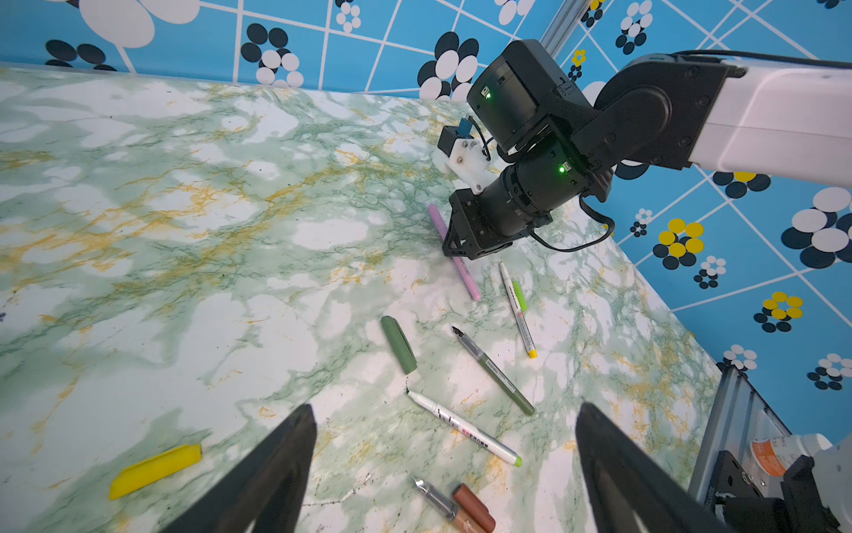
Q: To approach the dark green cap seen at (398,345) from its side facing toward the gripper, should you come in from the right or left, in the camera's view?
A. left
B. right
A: B. right
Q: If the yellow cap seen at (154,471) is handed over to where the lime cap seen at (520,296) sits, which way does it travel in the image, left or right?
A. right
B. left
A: A. right
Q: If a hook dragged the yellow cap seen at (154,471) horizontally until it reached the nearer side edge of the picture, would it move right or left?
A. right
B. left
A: B. left
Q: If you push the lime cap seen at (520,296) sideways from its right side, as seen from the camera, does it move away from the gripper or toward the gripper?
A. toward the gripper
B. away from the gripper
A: A. toward the gripper
